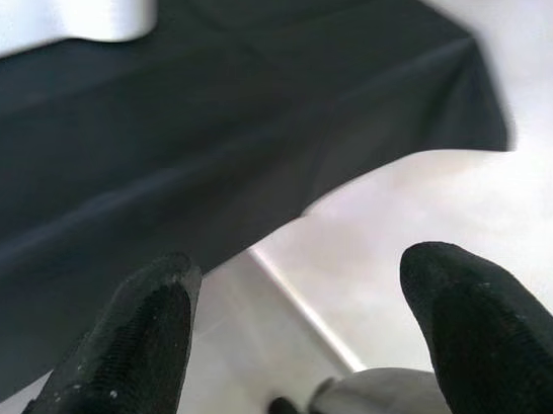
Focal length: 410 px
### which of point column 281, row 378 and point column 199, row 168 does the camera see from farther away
point column 281, row 378

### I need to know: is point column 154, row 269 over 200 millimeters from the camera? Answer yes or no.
no

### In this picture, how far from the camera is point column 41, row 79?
225 millimeters

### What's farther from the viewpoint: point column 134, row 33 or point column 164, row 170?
point column 134, row 33

